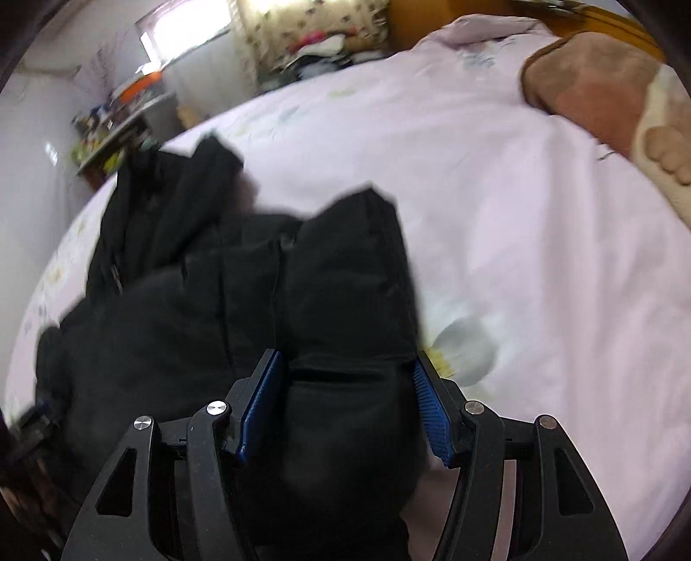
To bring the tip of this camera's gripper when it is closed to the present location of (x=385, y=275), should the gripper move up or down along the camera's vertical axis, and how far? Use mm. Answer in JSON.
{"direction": "up", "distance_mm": 43}

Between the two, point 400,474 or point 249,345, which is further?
point 249,345

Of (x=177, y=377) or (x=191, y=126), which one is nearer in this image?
(x=177, y=377)

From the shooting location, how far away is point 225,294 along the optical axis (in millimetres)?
142

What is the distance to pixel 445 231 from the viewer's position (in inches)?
7.15

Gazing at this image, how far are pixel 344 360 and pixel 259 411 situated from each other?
0.146 feet

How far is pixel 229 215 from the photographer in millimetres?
206

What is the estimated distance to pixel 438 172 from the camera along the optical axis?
0.724ft

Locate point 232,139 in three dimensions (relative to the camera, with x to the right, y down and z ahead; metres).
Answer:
(-0.228, -0.309, 0.448)

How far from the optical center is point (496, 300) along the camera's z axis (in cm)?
14.3

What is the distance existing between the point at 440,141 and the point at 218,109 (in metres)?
1.757

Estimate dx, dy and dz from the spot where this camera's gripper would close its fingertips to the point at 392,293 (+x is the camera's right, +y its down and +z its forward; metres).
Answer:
(0.021, -0.035, -0.008)

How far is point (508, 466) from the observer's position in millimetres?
87

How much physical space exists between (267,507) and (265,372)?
0.057 m

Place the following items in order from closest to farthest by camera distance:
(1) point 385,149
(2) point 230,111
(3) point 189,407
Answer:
(3) point 189,407 → (1) point 385,149 → (2) point 230,111

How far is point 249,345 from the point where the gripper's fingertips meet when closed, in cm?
5.1

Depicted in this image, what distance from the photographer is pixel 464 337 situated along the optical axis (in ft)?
0.452

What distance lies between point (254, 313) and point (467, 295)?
124 millimetres

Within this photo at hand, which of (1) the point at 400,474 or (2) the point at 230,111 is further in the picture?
(2) the point at 230,111

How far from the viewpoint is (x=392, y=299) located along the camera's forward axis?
12.0 centimetres

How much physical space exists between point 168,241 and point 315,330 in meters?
0.164

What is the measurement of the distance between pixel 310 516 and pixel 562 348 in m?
0.147

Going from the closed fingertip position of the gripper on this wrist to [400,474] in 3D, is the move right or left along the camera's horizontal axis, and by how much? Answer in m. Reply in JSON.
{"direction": "right", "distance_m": 0.022}

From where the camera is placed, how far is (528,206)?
169 millimetres

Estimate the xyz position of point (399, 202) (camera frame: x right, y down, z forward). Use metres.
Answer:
(0.046, -0.072, 0.208)

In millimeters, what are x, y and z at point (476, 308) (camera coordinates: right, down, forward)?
(79, 11, 144)

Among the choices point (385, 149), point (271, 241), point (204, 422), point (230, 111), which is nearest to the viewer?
point (204, 422)
